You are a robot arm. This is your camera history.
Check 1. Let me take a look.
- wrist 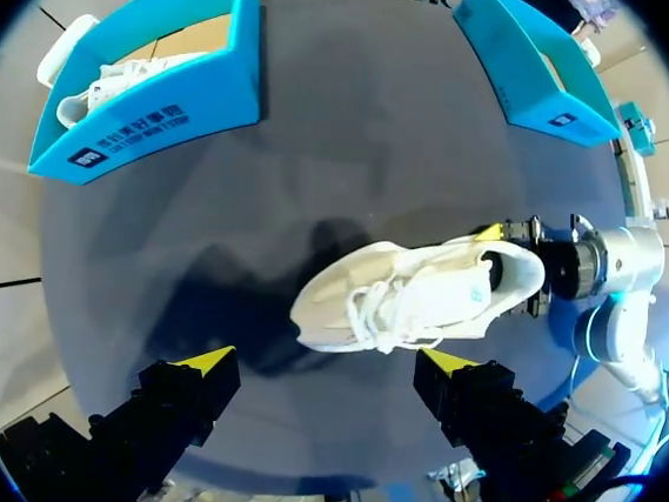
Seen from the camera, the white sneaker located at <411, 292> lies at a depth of 20.9 cm.
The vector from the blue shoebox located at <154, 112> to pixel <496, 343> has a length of 56.5 cm.
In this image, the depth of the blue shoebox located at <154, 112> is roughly 18.8 cm.
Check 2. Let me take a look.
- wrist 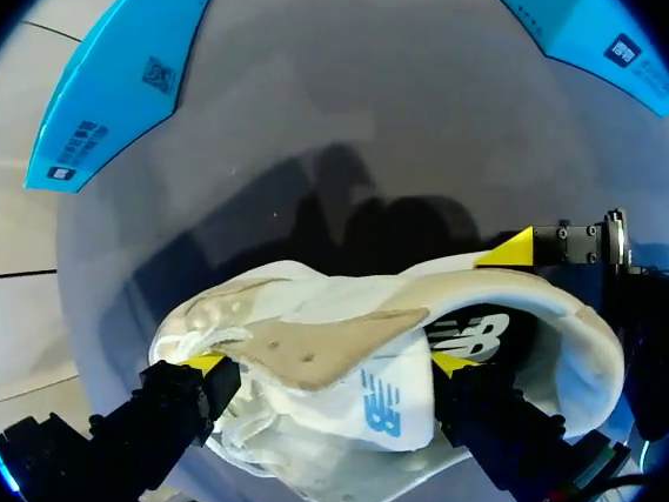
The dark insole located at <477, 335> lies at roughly 11.5 cm from the camera.
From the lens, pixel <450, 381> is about 7.1 cm away.
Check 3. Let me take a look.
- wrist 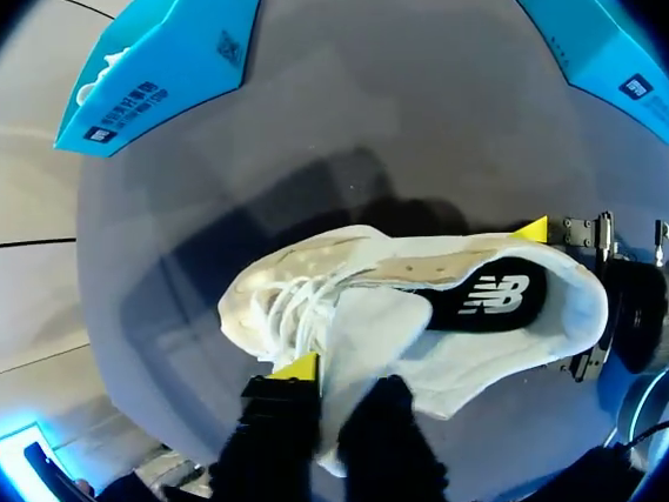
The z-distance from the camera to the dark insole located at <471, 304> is 16.2 cm.
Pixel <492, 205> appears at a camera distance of 18.6 cm.
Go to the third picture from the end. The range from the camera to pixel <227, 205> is 28.7 cm.
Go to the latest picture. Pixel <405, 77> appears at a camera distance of 19.5 cm.
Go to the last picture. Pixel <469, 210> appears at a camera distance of 19.2 cm.
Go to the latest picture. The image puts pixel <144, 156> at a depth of 28.4 cm.
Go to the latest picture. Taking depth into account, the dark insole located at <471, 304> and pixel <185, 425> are 48.5 cm apart.
